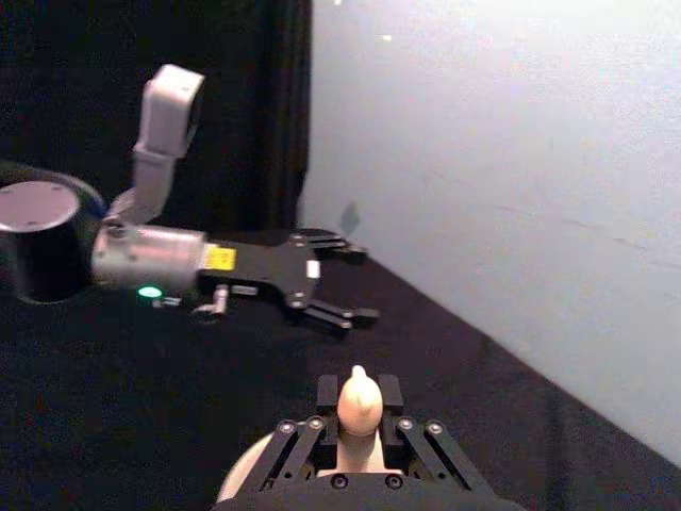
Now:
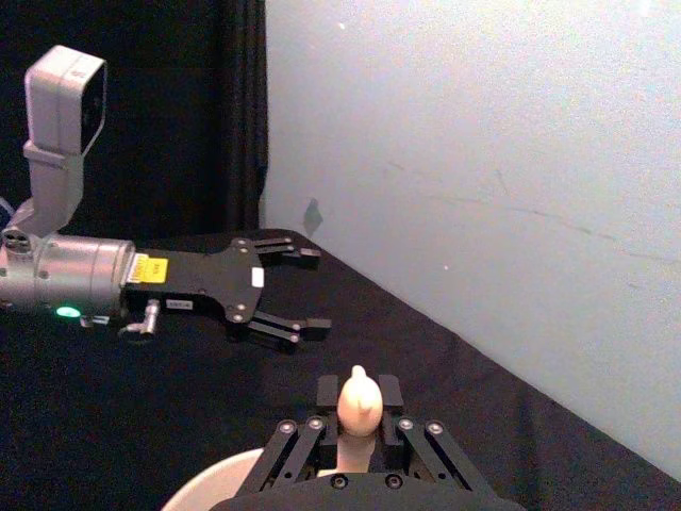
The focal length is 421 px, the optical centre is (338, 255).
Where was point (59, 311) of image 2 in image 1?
[141, 291]
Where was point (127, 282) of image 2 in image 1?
[201, 268]
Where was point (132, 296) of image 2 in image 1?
[203, 281]
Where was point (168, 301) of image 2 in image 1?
[235, 287]
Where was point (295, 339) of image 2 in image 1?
[346, 325]
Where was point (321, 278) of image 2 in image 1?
[359, 277]
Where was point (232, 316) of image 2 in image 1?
[291, 302]
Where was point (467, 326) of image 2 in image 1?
[500, 328]
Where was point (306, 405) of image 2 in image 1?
hidden
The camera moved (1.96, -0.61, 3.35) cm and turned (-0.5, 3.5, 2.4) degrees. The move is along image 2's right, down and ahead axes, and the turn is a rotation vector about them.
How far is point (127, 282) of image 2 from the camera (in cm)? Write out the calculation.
In image 1: (201, 268)
Lens distortion: small
Without the rotation = (201, 268) rotated by (0.5, -3.5, -2.4) degrees = (173, 271)
Shift in x = 173 − 127 = 46 px
Pixels from centre = 173 − 338 = -165 px
Depth = (focal length × move right − pixels from centre × move ahead) / shift = (421 × 1.96 − (-165) × 3.35) / 46 = (825.16 − (-552.75)) / 46 = 1377.91 / 46 = 30.0 cm
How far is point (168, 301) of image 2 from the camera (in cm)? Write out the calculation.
In image 1: (235, 287)
Lens distortion: small
Without the rotation = (235, 287) rotated by (0.5, -3.5, -2.4) degrees = (209, 289)
Shift in x = 209 − 168 = 41 px
Pixels from centre = 209 − 338 = -129 px
Depth = (focal length × move right − pixels from centre × move ahead) / shift = (421 × 1.96 − (-129) × 3.35) / 41 = (825.16 − (-432.15)) / 41 = 1257.31 / 41 = 30.7 cm
